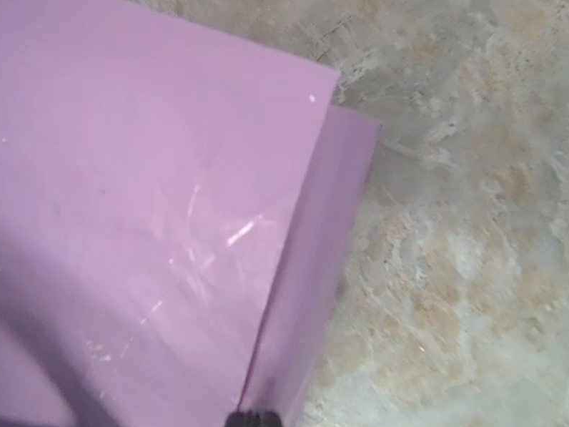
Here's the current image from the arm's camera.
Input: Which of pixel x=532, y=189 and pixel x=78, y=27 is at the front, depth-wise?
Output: Pixel x=78, y=27 sits closer.
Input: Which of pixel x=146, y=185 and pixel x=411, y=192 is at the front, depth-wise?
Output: Pixel x=146, y=185 sits closer.
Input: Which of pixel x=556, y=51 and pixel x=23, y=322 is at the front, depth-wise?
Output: Pixel x=23, y=322 sits closer.
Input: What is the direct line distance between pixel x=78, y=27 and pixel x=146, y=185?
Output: My estimate is 0.04 m.
